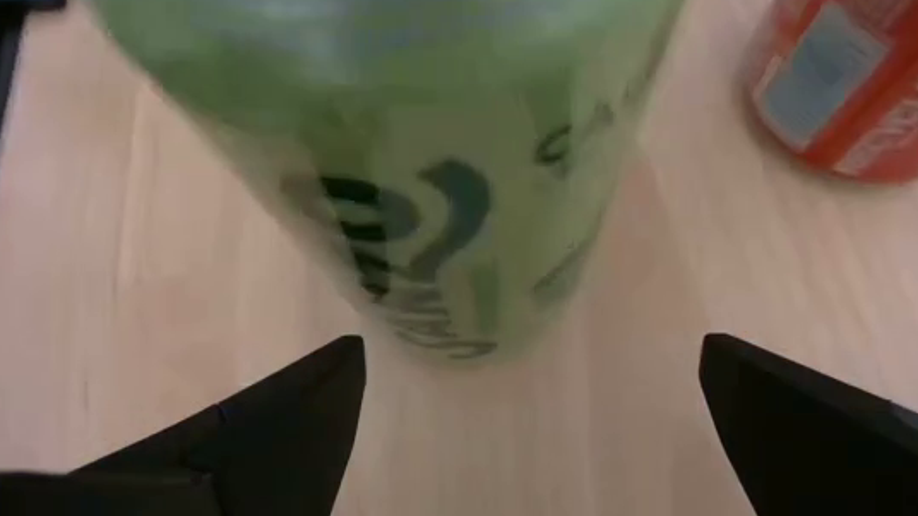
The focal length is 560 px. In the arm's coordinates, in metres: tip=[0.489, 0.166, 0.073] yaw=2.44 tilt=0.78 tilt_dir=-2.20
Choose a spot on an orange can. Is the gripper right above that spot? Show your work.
Orange can: at (893, 66)
Where the gripper would land: (539, 387)
Gap right in the image: about 0.077 m
Gap up in the image: about 0.059 m
Image right, in the arm's axes = (cos(yaw), sin(yaw)) = (cos(2.44), sin(2.44)) = (-0.764, 0.645)
Image up, in the arm's axes = (-sin(yaw), cos(yaw)) = (-0.645, -0.764)
Move = gap right * image right + gap up * image up = 0.077 * (-0.764, 0.645) + 0.059 * (-0.645, -0.764) = (-0.097, 0.005) m
New position = tip + move = (0.489, 0.166) + (-0.097, 0.005) = (0.392, 0.171) m
Length of the move = sqrt((-0.097)^2 + 0.005^2) = 0.097 m
Lined up (within 0.02 m)? 0.097 >= 0.02, so no
